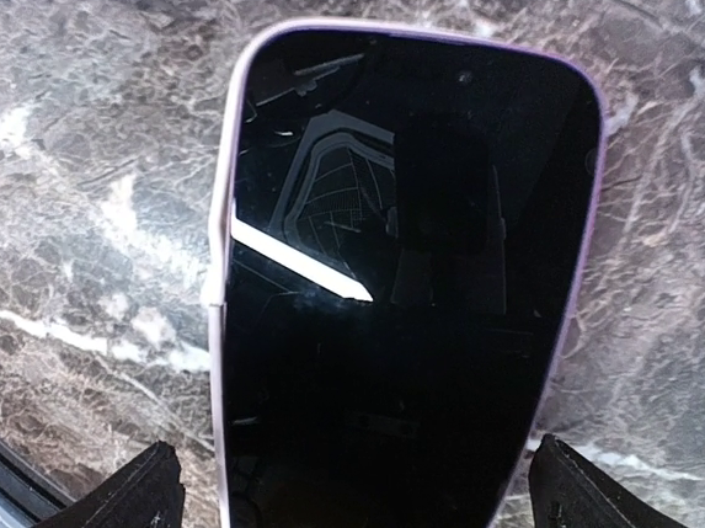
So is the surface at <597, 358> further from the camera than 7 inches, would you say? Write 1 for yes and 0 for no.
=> 0
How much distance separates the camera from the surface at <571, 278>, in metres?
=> About 0.083 metres.
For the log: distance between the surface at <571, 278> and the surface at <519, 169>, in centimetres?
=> About 2.6 centimetres.
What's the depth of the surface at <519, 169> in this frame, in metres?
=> About 0.080 metres.
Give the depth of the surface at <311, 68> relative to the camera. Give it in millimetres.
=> About 78 millimetres.
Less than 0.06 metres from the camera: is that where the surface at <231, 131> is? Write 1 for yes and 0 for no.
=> 0
